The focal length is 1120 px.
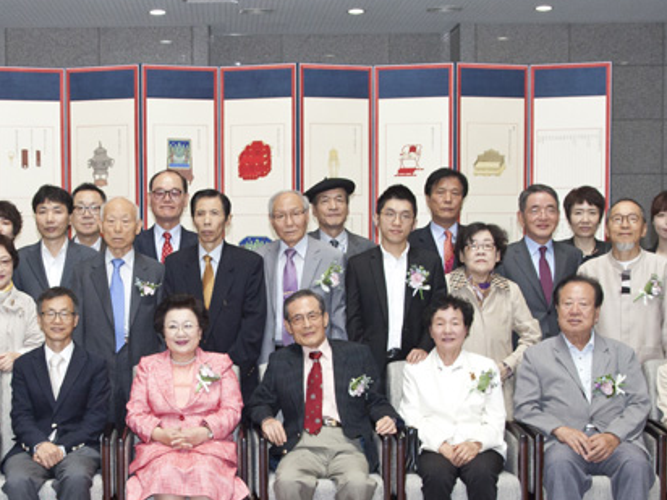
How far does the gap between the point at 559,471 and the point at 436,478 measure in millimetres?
517

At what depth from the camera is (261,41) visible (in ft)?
39.0

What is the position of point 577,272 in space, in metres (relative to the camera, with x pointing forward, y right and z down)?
(5.53, 1.17, 0.11)

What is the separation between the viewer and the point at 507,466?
5.06m

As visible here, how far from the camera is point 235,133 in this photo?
7.89m

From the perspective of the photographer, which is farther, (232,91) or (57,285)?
(232,91)

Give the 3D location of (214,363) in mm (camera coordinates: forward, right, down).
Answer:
(4905, -525, 500)

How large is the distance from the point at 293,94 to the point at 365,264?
2.56 meters

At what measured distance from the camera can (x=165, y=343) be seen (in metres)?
5.04

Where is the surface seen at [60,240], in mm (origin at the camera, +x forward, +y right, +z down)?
(5678, -1400, -52)

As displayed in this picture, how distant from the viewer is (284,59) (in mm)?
11934

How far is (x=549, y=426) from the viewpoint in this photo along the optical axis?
5.02 m

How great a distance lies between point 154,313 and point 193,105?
3.09 metres

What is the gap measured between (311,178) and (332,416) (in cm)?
318

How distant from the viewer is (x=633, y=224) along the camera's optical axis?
5641mm

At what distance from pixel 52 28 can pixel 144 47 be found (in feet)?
3.01

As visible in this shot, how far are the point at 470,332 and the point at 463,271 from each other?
329mm

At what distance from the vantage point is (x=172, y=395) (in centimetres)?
483

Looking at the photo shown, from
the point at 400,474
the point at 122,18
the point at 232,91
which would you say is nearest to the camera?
the point at 400,474

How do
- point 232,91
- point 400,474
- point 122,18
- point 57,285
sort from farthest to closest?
point 122,18 → point 232,91 → point 57,285 → point 400,474

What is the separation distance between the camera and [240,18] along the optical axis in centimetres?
1090

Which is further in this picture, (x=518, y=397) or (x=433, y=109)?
(x=433, y=109)

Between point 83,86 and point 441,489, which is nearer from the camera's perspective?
point 441,489
